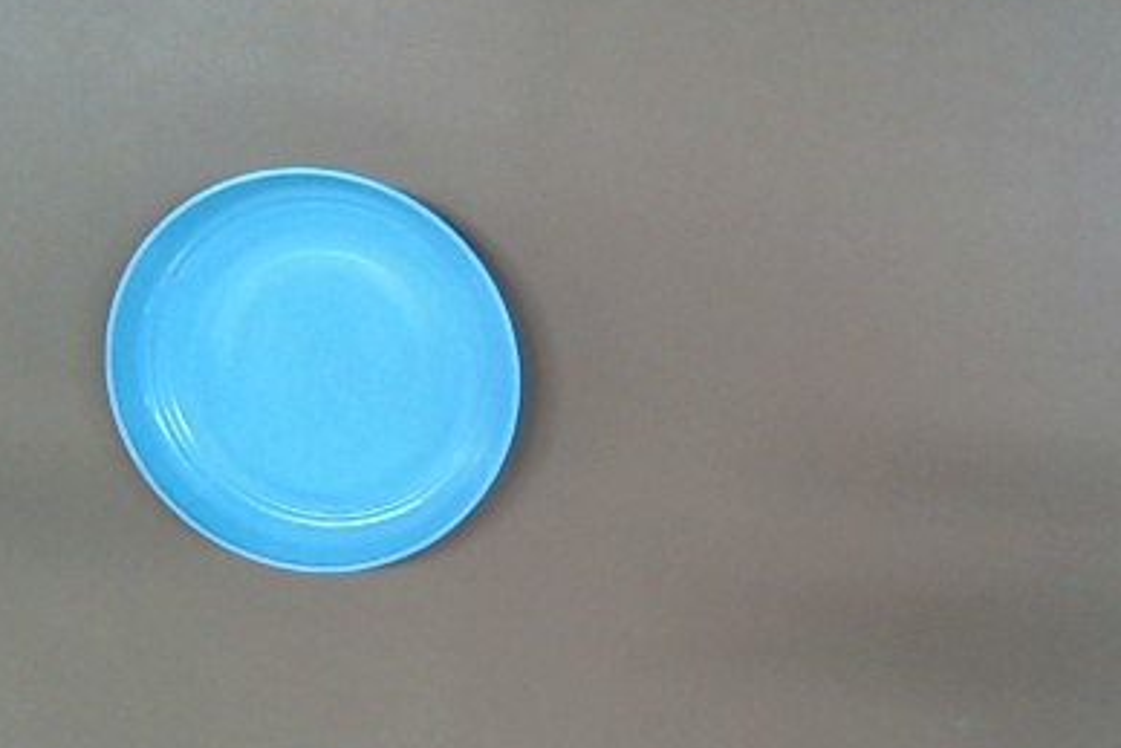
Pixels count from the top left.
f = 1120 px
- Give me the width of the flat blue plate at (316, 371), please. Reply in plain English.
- The width across the flat blue plate at (316, 371) works out to 201 mm.
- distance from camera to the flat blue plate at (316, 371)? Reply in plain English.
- The range from the camera to the flat blue plate at (316, 371) is 553 mm.
